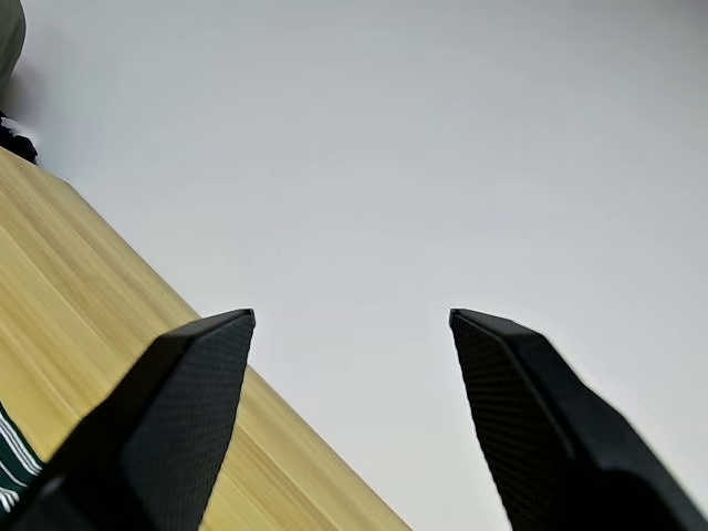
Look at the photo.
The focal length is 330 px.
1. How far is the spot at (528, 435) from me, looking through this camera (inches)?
2.5 in
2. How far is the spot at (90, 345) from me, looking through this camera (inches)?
17.5 in
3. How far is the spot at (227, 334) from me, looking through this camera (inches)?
3.3 in
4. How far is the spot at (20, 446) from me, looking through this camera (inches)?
10.6 in
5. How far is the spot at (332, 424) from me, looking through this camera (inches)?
29.7 in
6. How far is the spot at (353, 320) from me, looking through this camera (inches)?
30.1 in
